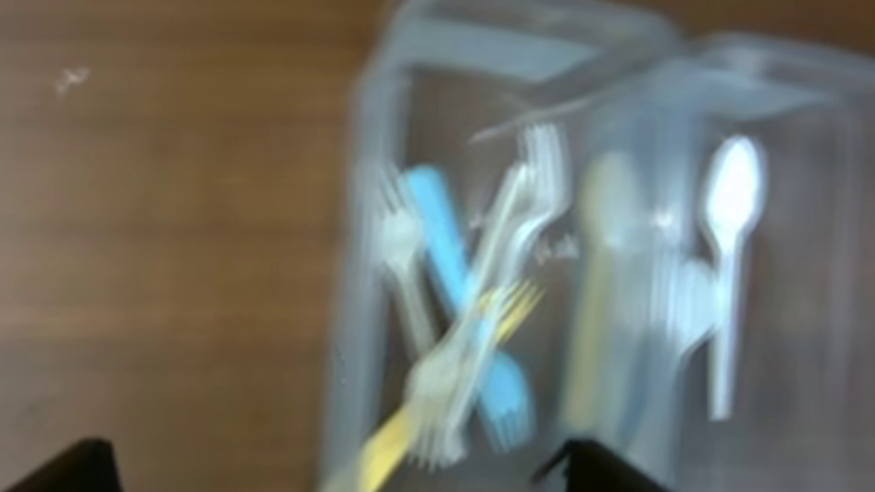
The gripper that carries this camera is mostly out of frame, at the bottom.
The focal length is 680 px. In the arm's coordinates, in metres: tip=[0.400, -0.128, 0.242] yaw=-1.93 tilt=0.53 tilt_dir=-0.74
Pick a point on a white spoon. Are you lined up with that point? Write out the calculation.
White spoon: pixel (733, 193)
Spot straight below the gripper: (235, 313)
Error right in the picture ≈ 0.291 m
Error up in the picture ≈ 0.068 m
Picture right, in the arm's axes = (cos(yaw), sin(yaw)) = (cos(-1.93), sin(-1.93)) = (-0.352, -0.936)
Picture up, in the arm's axes = (-sin(yaw), cos(yaw)) = (0.936, -0.352)
Move = error right * picture right + error up * picture up = 0.291 * (-0.352, -0.936) + 0.068 * (0.936, -0.352) = (-0.039, -0.296) m
New position = tip + move = (0.400, -0.128) + (-0.039, -0.296) = (0.361, -0.424) m
Length of the move = sqrt((-0.039)^2 + (-0.296)^2) = 0.299 m
Lined up (within 0.02 m)? 0.299 >= 0.02, so no
